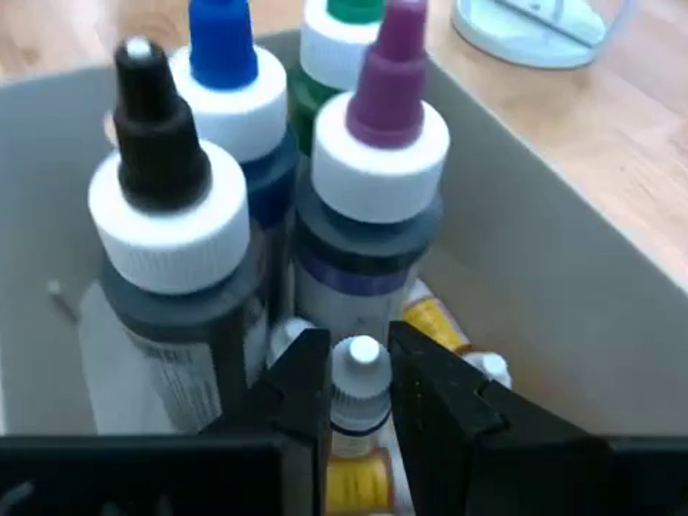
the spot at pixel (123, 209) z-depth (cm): 7.6
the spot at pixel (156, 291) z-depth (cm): 8.3
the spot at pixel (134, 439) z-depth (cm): 3.5
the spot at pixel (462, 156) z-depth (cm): 14.9
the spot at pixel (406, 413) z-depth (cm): 8.7
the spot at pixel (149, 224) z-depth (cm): 7.5
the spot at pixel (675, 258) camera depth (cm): 21.7
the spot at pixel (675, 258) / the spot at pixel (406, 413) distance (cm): 19.2
